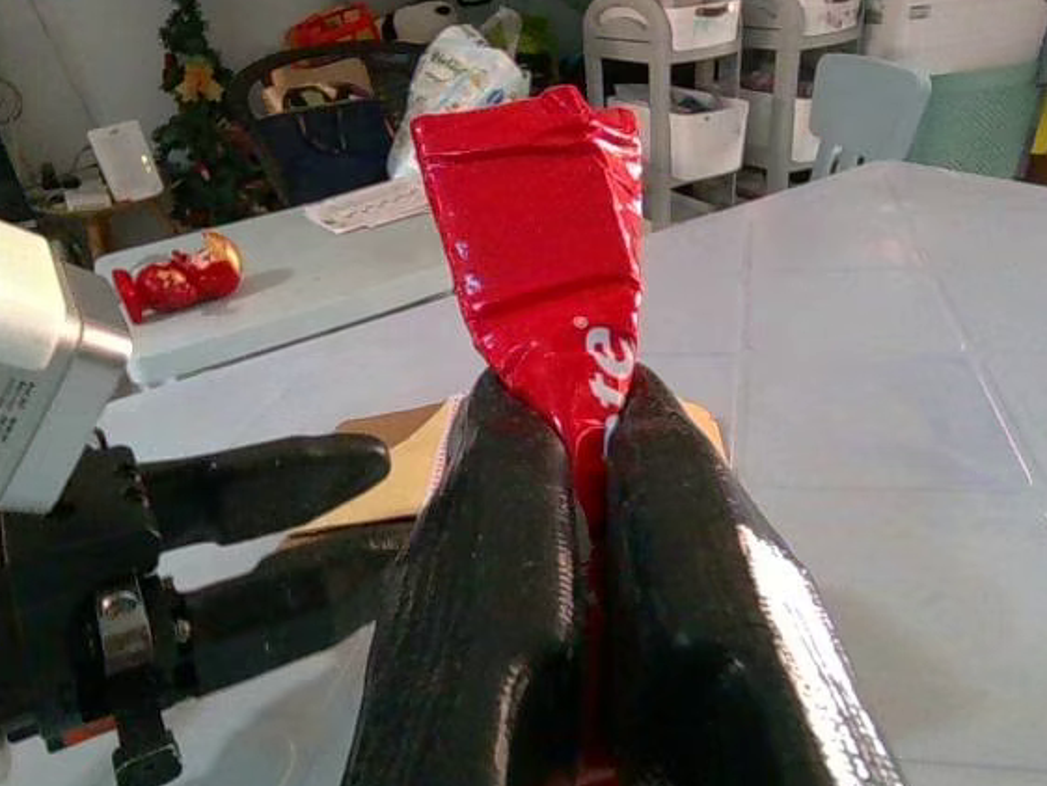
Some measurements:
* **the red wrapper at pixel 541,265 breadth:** 2 centimetres
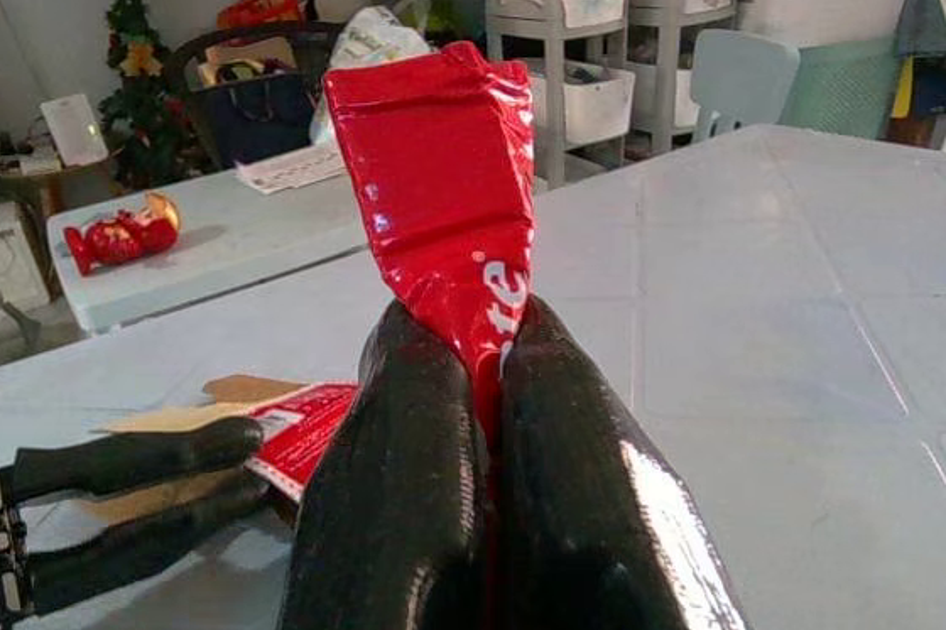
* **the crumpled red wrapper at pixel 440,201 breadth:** 2 centimetres
